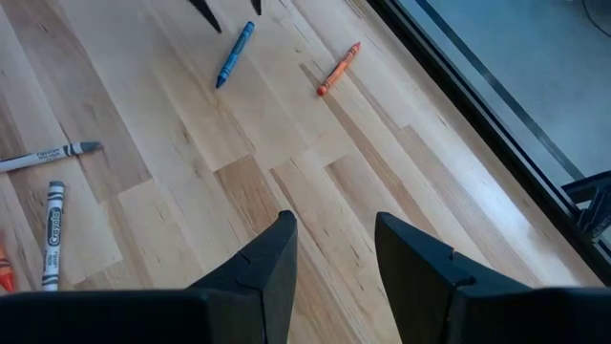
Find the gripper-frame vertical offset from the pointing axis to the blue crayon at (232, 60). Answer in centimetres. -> 5.2 centimetres up
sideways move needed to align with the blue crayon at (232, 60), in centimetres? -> 9.1 centimetres to the left
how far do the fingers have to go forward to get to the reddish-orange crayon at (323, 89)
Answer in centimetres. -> 23.4 centimetres
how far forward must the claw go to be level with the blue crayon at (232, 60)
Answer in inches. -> 9.3 inches
